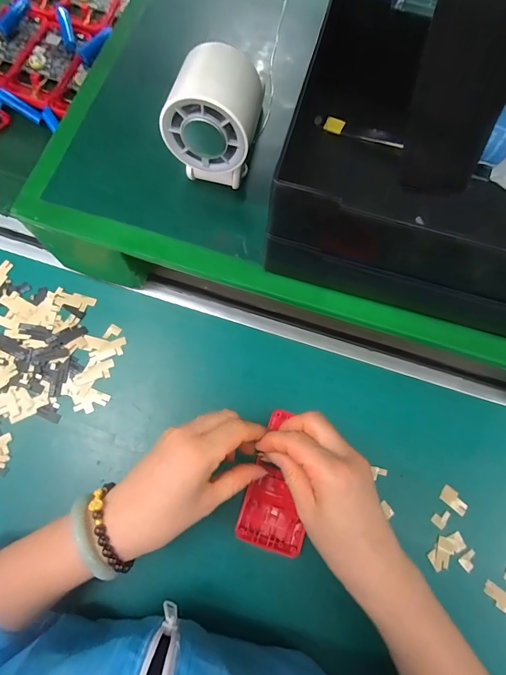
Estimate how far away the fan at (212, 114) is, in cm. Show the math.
Endpoints: (227, 44), (194, 179)
True size ≈ 10.4 cm
Size in the image = √((227 - 194)² + (179 - 44)²) = 139 px
Focal length ≈ 380 px
Depth = focal length × true size / size in the image = 380 × 10.4 / 139 = 28.4 cm
